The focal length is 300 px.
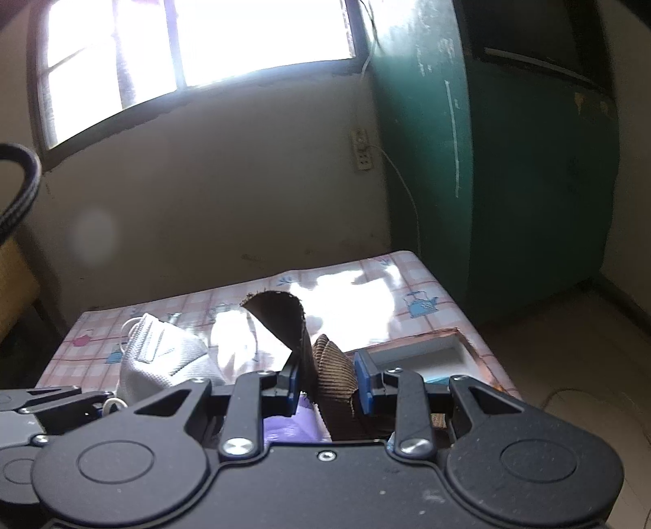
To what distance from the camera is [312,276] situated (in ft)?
1.899

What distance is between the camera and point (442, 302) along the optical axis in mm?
450

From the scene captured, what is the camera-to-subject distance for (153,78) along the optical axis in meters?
0.750

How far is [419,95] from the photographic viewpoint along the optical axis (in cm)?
64.9

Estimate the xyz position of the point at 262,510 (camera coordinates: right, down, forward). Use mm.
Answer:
(-11, 37, 39)

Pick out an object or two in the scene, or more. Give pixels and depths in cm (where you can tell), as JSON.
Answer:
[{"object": "window", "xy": [183, 53]}, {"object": "mask", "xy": [162, 358], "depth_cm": 14.7}, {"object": "brown cloth", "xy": [334, 366]}, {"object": "green cabinet", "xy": [508, 183], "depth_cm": 58.9}]

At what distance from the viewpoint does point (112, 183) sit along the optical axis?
851mm

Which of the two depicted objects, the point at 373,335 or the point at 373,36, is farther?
the point at 373,36

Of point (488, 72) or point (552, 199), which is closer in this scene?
point (488, 72)

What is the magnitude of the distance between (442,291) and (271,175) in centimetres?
76.9

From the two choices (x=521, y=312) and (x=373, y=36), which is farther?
(x=521, y=312)

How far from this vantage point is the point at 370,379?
99 mm

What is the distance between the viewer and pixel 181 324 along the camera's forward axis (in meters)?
0.505

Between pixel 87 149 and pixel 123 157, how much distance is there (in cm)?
17.5

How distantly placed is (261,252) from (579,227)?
3.757 ft

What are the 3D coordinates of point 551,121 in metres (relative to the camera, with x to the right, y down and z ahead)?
(0.555, -0.410, 0.518)

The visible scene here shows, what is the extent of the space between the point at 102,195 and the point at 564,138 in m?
1.497

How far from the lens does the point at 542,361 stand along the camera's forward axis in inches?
29.33
